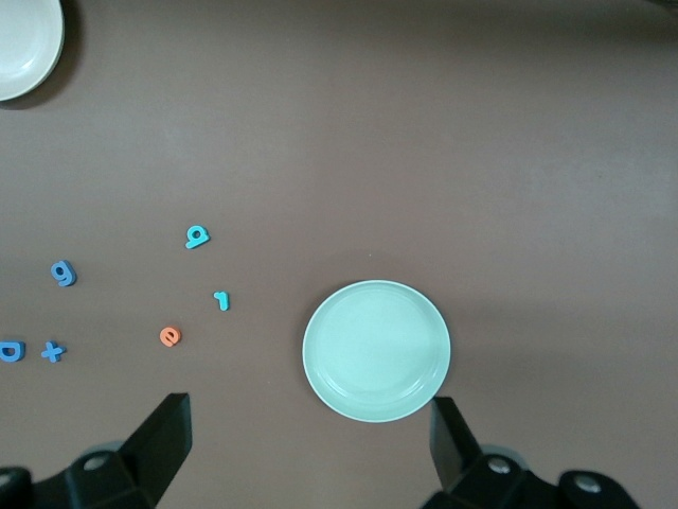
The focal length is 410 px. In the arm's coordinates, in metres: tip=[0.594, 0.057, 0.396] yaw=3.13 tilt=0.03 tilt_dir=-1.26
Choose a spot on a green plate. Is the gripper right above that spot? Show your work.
Green plate: at (377, 349)
Spot straight below the gripper: (333, 274)
Gap right in the image ~ 0.059 m
Gap up in the image ~ -0.105 m
Image right, in the arm's axes = (cos(yaw), sin(yaw)) = (cos(3.13), sin(3.13)) = (-1.000, 0.012)
Image up, in the arm's axes = (-sin(yaw), cos(yaw)) = (-0.012, -1.000)
Move = gap right * image right + gap up * image up = 0.059 * (-1.000, 0.012) + (-0.105) * (-0.012, -1.000) = (-0.058, 0.106) m
Target = tip + move = (0.594, 0.057) + (-0.058, 0.106) = (0.536, 0.163) m
Distance to move = sqrt((-0.058)**2 + 0.106**2) = 0.121 m
Lined up (within 0.02 m)? 0.121 >= 0.02, so no
